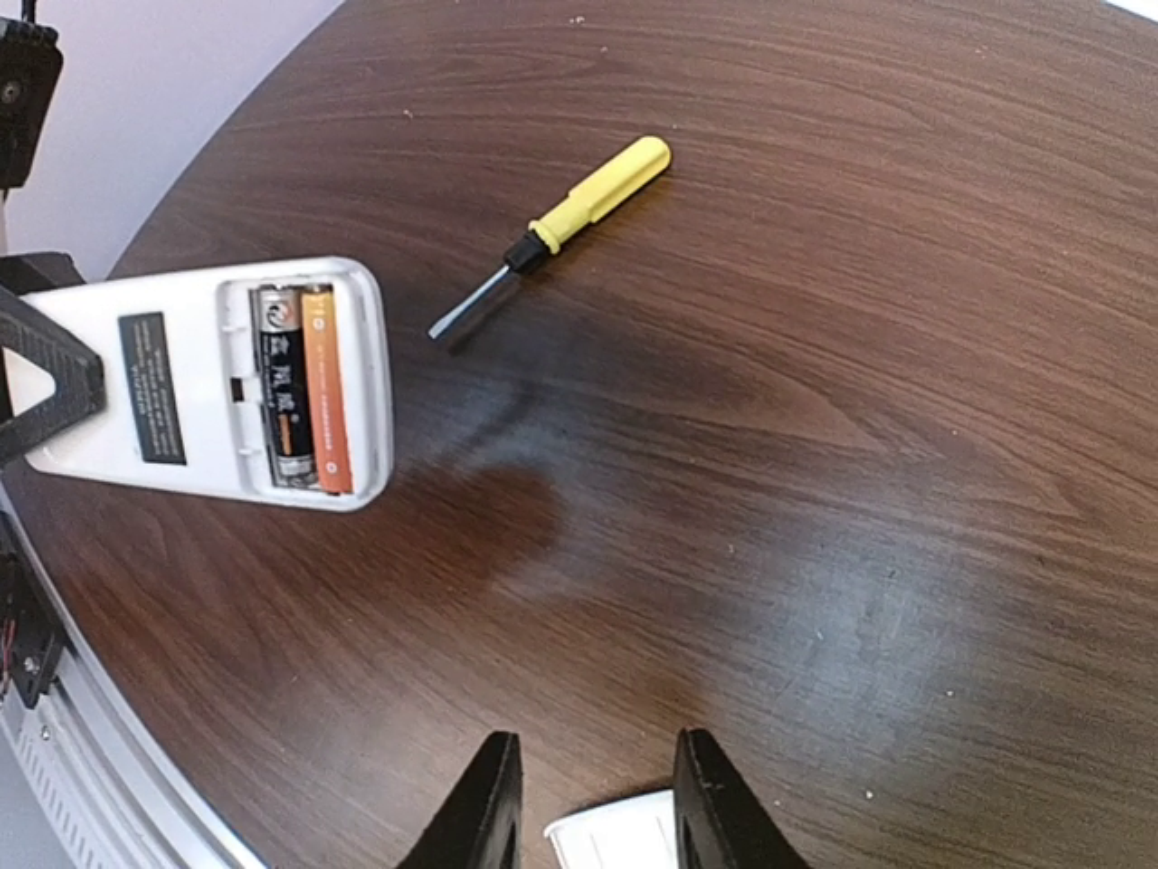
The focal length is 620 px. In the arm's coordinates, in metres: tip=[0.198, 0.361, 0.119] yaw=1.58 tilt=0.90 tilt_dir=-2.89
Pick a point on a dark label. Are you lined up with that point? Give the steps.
Dark label: at (142, 330)
Where the gripper would land if it went straight down: (692, 729)
Error right in the image ≈ -0.095 m
Error up in the image ≈ 0.082 m
Image right, in the arm's axes = (cos(yaw), sin(yaw)) = (cos(1.58), sin(1.58)) = (-0.009, 1.000)
Image up, in the arm's axes = (-sin(yaw), cos(yaw)) = (-1.000, -0.009)
Move = error right * image right + error up * image up = -0.095 * (-0.009, 1.000) + 0.082 * (-1.000, -0.009) = (-0.081, -0.096) m
New position = tip + move = (0.198, 0.361) + (-0.081, -0.096) = (0.117, 0.265) m
Length of the move = sqrt((-0.081)^2 + (-0.096)^2) = 0.126 m
Lined up (within 0.02 m)? 0.126 >= 0.02, so no
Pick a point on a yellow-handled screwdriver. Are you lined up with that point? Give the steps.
Yellow-handled screwdriver: at (645, 158)
Where the gripper would land if it went straight down: (692, 729)
Error right in the image ≈ 0.002 m
Error up in the image ≈ 0.246 m
Image right, in the arm's axes = (cos(yaw), sin(yaw)) = (cos(1.58), sin(1.58)) = (-0.009, 1.000)
Image up, in the arm's axes = (-sin(yaw), cos(yaw)) = (-1.000, -0.009)
Move = error right * image right + error up * image up = 0.002 * (-0.009, 1.000) + 0.246 * (-1.000, -0.009) = (-0.246, 0.000) m
New position = tip + move = (0.198, 0.361) + (-0.246, 0.000) = (-0.048, 0.361) m
Length of the move = sqrt((-0.246)^2 + 0.000^2) = 0.246 m
Lined up (within 0.02 m)? 0.246 >= 0.02, so no
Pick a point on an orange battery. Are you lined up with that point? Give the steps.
Orange battery: at (322, 372)
Where the gripper would land if it went straight down: (692, 729)
Error right in the image ≈ -0.049 m
Error up in the image ≈ 0.071 m
Image right, in the arm's axes = (cos(yaw), sin(yaw)) = (cos(1.58), sin(1.58)) = (-0.009, 1.000)
Image up, in the arm's axes = (-sin(yaw), cos(yaw)) = (-1.000, -0.009)
Move = error right * image right + error up * image up = -0.049 * (-0.009, 1.000) + 0.071 * (-1.000, -0.009) = (-0.071, -0.050) m
New position = tip + move = (0.198, 0.361) + (-0.071, -0.050) = (0.127, 0.311) m
Length of the move = sqrt((-0.071)^2 + (-0.050)^2) = 0.087 m
Lined up (within 0.02 m)? 0.087 >= 0.02, so no
